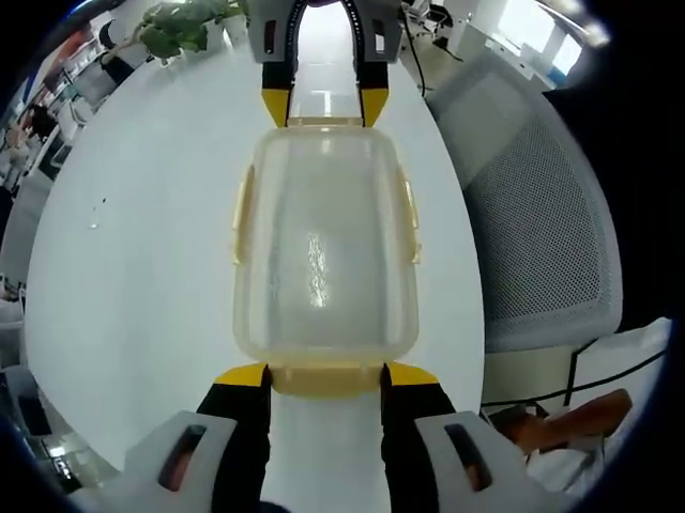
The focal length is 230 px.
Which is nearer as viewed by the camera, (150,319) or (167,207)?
(150,319)

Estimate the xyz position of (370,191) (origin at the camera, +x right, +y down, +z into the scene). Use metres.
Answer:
(0.030, -0.063, 0.206)

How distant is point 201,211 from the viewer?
0.777 feet

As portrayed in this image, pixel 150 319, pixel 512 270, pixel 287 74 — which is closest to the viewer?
pixel 287 74

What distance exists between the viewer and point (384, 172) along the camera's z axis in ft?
0.698

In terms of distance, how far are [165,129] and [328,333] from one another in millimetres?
468

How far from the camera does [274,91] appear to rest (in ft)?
0.429

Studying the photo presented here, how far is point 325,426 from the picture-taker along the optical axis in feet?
0.579

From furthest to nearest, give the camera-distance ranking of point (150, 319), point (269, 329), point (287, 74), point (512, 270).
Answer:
1. point (512, 270)
2. point (150, 319)
3. point (269, 329)
4. point (287, 74)

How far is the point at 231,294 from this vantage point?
0.690 feet

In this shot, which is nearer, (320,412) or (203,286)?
(320,412)

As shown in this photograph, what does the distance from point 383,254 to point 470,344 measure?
5.62 inches

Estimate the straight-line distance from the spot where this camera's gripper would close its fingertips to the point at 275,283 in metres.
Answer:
0.079

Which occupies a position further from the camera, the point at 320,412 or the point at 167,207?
the point at 167,207

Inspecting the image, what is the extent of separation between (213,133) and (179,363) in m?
0.330

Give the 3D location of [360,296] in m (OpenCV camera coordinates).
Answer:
(0.017, 0.030, 0.180)

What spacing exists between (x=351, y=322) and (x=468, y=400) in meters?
0.171

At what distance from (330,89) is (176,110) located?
1.085 feet

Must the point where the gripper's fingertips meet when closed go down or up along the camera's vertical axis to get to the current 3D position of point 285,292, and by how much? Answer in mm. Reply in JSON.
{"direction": "up", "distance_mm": 24}

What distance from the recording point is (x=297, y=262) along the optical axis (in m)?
0.184

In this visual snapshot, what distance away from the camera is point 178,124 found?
11.44 inches

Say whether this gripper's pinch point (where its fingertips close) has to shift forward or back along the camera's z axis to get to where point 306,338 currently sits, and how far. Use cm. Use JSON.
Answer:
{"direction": "forward", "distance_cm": 4.2}

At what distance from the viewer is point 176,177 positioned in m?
0.252

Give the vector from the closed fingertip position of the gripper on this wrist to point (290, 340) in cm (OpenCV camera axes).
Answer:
(-3.5, 1.3, 4.1)

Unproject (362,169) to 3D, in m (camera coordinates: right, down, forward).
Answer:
(0.023, -0.088, 0.209)

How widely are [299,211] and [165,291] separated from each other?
18.7 cm

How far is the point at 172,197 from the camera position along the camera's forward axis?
0.242 m
